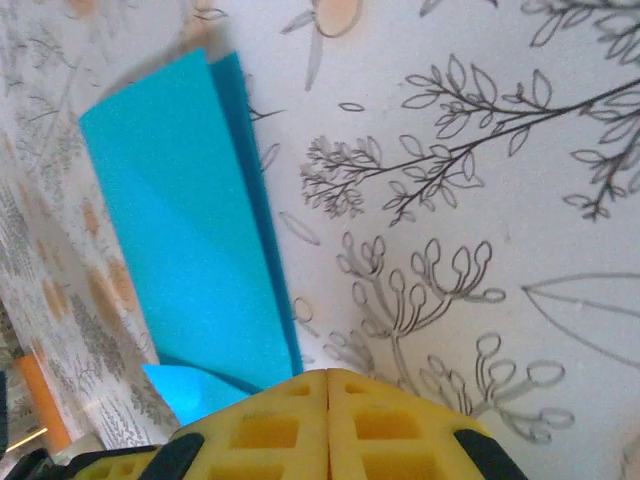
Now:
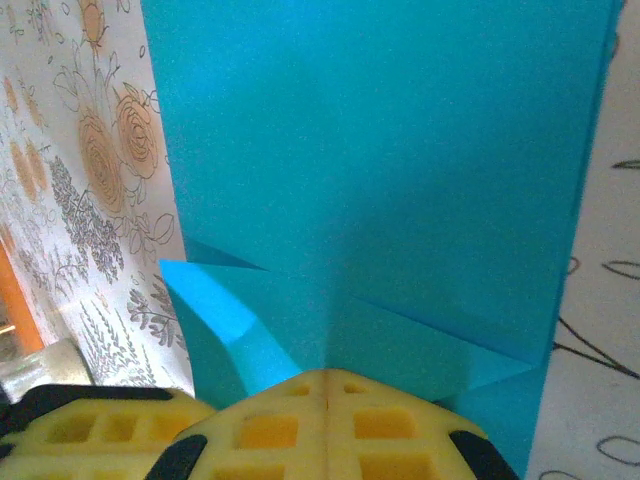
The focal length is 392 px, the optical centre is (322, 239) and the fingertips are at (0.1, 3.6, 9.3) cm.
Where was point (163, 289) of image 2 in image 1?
[150, 382]
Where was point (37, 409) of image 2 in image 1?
[73, 470]
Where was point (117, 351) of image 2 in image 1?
[128, 436]
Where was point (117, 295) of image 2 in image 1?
[123, 390]
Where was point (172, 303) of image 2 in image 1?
[156, 392]
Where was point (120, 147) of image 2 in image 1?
[114, 291]
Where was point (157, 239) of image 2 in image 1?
[142, 349]
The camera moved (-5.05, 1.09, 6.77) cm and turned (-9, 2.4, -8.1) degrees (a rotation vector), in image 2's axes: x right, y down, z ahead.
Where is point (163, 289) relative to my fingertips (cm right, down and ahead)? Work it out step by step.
Match in image 1: (150, 382)
Lens distortion: small
With the camera's turn undone = (150, 382) rotated by (9, -2.4, 8.1) degrees = (123, 292)
Disparity in x = 123 − 163 = -40 px
Pixels from centre = 123 − 322 = -199 px
Depth = (focal length × move right − pixels from centre × move ahead) ÷ disparity = (392 × (-5.05) − (-199) × 6.77) ÷ (-40) = (-1979.6 − (-1347.23)) ÷ (-40) = -632.37 ÷ (-40) = 15.8 cm
Right of the camera = (x − centre x) × depth ÷ focal length = (163 − 322) × 15.8 ÷ 392 = -6.4 cm
Down from the camera = (y − centre y) × depth ÷ focal length = (289 − 239) × 15.8 ÷ 392 = 2.0 cm
From the fingertips = (right, down, depth) − fingertips = (-6.4, 2.0, 15.8) − (0.1, 3.6, 9.3) = (-6.5, -1.6, 6.5) cm
Between the fingers? no
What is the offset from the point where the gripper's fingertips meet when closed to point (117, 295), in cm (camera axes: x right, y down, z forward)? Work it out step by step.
Match in image 1: (123, 390)
Lens distortion: small, but the shift is too small to rely on once the turn is undone
Depth ≈ 19.3 cm
Right of the camera = (x − centre x) × depth ÷ focal length = (117 − 322) × 19.3 ÷ 392 = -10.1 cm
Down from the camera = (y − centre y) × depth ÷ focal length = (295 − 239) × 19.3 ÷ 392 = 2.8 cm
From the fingertips = (right, down, depth) − fingertips = (-10.1, 2.8, 19.3) − (0.1, 3.6, 9.3) = (-10.2, -0.8, 10.0) cm
Between the fingers? no
